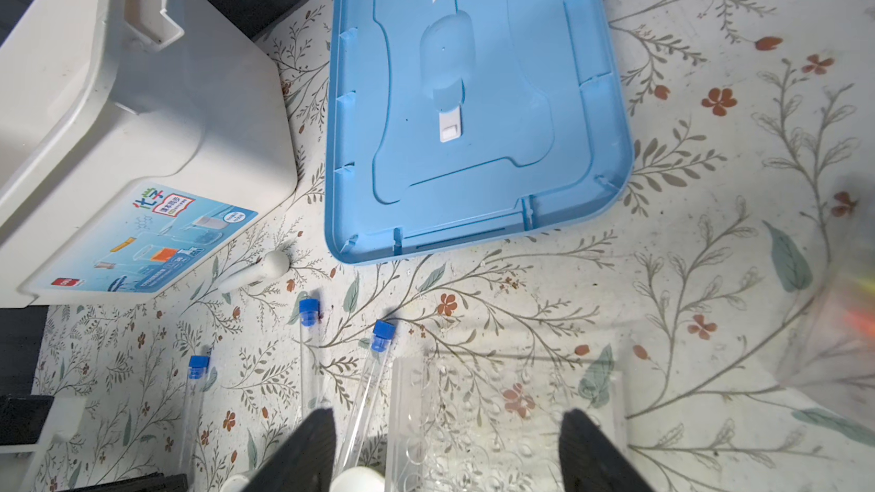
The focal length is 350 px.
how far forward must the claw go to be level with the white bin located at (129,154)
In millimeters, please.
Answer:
The white bin located at (129,154) is 181 mm ahead.
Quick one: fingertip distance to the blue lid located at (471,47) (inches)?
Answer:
11.0 in away.
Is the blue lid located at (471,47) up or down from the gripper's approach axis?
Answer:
In the tool frame, the vertical direction toward the blue lid located at (471,47) is up.
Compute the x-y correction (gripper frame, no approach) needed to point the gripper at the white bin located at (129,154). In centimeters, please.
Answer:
To center the white bin located at (129,154) on the tool axis, the gripper moves 21.8 cm left and 2.0 cm up.
